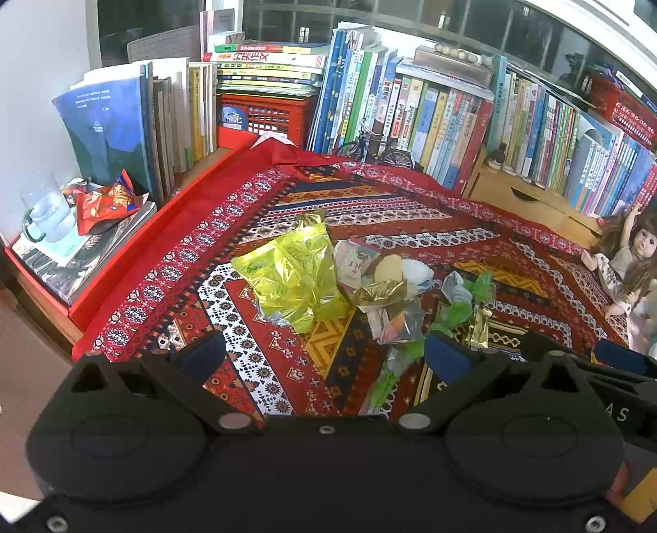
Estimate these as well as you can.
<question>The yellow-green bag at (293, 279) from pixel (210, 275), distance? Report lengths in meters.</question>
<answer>0.129 m</answer>
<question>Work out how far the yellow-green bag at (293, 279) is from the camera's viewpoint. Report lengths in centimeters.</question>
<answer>37.3 cm</answer>
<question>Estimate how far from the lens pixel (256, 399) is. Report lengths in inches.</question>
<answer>12.1 in</answer>
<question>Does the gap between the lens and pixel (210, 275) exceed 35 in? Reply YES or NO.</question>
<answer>NO</answer>
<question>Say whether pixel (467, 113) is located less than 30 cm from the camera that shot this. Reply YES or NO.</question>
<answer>NO</answer>
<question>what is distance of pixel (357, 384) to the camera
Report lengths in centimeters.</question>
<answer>33.3 cm</answer>
